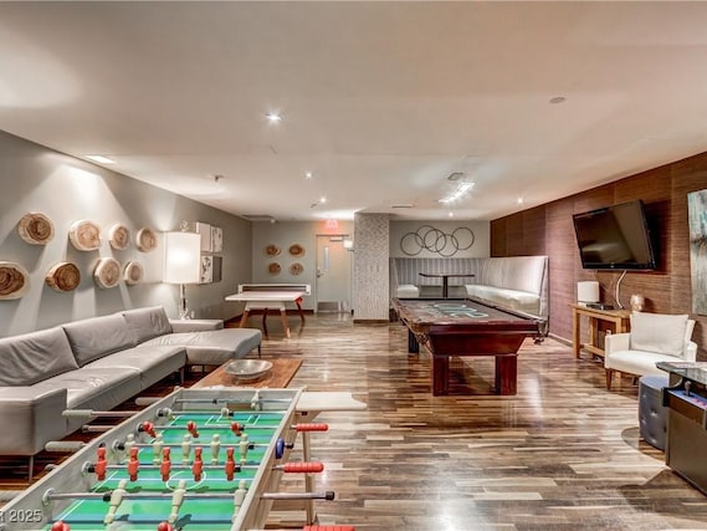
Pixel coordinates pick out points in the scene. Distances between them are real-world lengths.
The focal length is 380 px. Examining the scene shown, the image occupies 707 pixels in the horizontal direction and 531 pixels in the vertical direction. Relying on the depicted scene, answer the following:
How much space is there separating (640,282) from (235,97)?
16.0 ft

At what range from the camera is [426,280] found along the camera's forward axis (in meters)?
9.73

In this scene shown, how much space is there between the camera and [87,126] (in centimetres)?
312

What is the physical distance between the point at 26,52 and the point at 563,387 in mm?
5152

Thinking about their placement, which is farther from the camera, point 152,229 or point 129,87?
point 152,229

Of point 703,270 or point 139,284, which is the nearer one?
point 703,270

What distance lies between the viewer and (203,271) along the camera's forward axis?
706cm

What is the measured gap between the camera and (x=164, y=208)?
5.89 m

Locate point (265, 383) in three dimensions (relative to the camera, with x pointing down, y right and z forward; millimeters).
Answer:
(804, -596, 2635)

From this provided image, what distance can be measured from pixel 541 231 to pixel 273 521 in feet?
21.8

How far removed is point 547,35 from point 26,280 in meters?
4.23

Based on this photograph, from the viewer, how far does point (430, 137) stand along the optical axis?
10.7 ft

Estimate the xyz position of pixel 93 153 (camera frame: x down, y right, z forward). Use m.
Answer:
(-1.11, -2.56, 3.90)

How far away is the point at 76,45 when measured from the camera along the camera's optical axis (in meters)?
1.97

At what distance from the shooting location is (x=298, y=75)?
222 cm

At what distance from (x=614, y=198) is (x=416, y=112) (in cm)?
382

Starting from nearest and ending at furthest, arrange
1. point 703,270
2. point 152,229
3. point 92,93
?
1. point 92,93
2. point 703,270
3. point 152,229

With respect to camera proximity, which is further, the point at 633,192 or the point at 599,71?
the point at 633,192

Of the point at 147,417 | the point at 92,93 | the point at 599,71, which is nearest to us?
the point at 147,417

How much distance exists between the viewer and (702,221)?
11.5ft

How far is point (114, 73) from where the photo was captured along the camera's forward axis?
7.43ft

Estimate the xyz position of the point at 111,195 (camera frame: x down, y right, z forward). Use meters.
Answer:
(-0.82, -2.84, 4.64)

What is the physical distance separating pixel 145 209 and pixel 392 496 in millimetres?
4866
